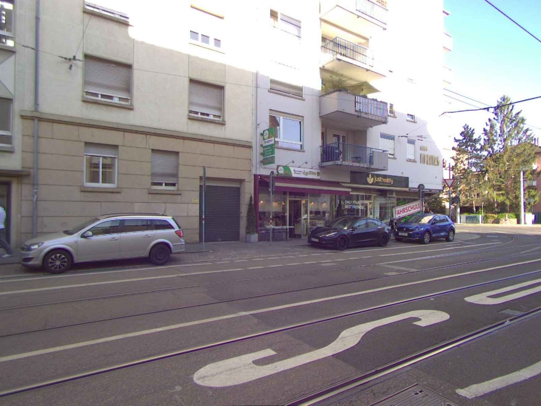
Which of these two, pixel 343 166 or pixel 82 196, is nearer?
pixel 82 196

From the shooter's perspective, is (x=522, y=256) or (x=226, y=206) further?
(x=226, y=206)

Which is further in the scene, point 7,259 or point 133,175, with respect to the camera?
point 133,175

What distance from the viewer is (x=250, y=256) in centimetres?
1154

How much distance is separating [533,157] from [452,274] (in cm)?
6747

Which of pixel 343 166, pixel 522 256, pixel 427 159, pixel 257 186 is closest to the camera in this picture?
pixel 522 256

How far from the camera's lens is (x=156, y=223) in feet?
33.8

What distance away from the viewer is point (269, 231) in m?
15.2

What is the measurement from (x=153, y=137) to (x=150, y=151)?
1.83 feet

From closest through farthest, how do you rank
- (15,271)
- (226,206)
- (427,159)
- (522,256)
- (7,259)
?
1. (15,271)
2. (7,259)
3. (522,256)
4. (226,206)
5. (427,159)

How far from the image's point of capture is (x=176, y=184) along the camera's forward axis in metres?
14.6

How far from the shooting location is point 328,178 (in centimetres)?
1977

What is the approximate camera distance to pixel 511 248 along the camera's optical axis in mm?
13527

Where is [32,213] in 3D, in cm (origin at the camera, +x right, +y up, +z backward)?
(-828, -35, -1148)

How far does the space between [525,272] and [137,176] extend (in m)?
13.1

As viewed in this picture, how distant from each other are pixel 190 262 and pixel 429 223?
13.7 meters

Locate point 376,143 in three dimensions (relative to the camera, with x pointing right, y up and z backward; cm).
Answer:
(700, 376, -2217)

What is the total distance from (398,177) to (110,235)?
64.2 ft

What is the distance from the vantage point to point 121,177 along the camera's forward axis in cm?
1322

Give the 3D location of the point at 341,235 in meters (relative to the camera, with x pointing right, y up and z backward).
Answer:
(3.18, -1.41, -14.92)

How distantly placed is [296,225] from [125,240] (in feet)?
38.2

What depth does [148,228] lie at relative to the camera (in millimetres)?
10094

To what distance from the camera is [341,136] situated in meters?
22.5
